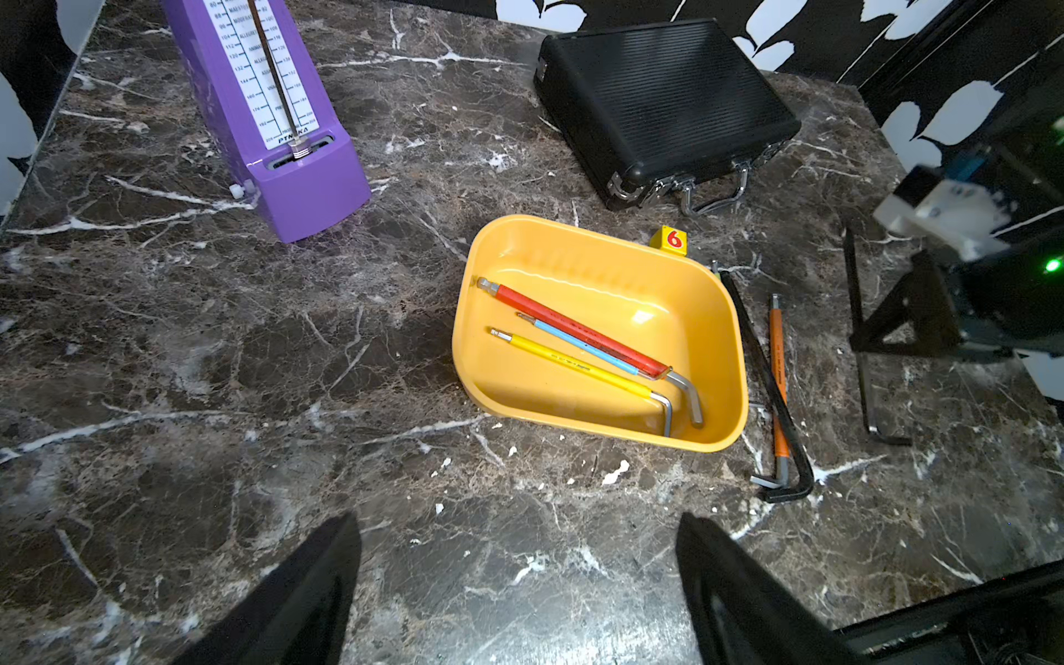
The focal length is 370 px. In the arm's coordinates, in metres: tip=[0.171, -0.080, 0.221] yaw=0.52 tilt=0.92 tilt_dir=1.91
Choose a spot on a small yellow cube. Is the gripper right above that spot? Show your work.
Small yellow cube: pixel (670, 239)
Going straight down, the gripper lands at: (459, 515)
Error right in the picture ≈ 0.199 m
Error up in the picture ≈ 0.245 m
Picture right, in the arm's axes = (cos(yaw), sin(yaw)) = (cos(0.52), sin(0.52)) = (0.868, 0.497)
Picture up, in the arm's axes = (-sin(yaw), cos(yaw)) = (-0.497, 0.868)
Move = error right · picture right + error up · picture up = 0.199 · (0.868, 0.497) + 0.245 · (-0.497, 0.868) = (0.051, 0.312) m
Goal = tip + move = (0.171, -0.080) + (0.051, 0.312) = (0.222, 0.232) m
Length of the move = √(0.051² + 0.312²) = 0.316 m
Lined up (within 0.02 m)? 0.316 ≥ 0.02, so no
